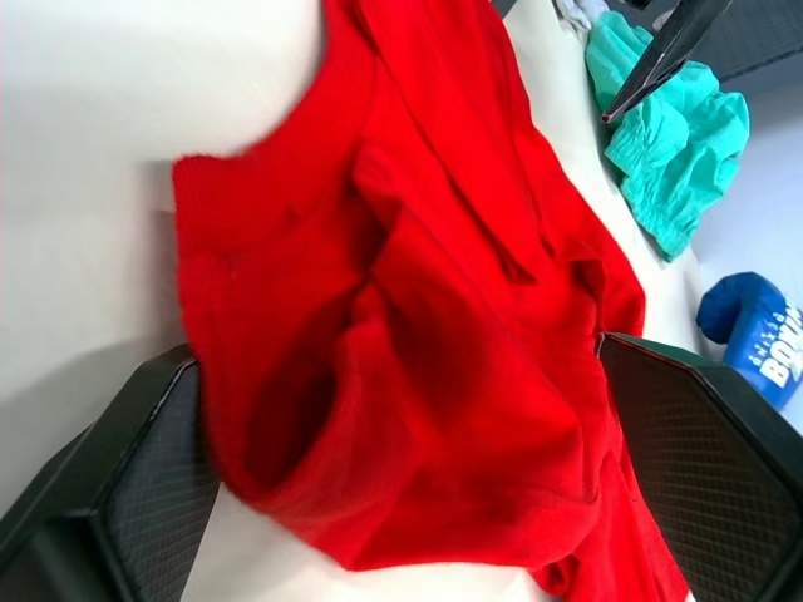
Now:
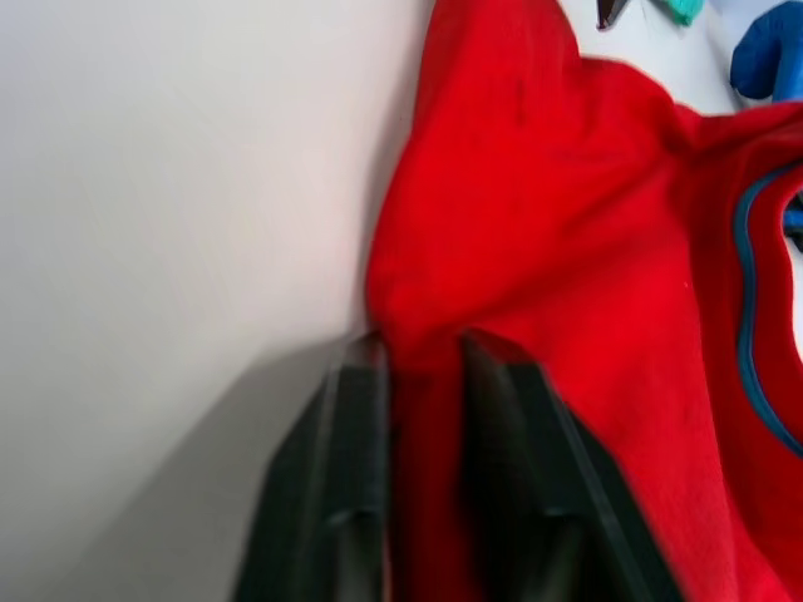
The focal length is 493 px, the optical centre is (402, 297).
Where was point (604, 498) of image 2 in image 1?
on the gripper
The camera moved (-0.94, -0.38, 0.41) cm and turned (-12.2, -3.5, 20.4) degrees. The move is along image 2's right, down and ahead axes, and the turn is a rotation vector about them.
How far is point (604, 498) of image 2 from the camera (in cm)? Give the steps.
Match in image 1: it moves with the camera, so can't triangulate
Depth by eye ≈ 6.1 cm
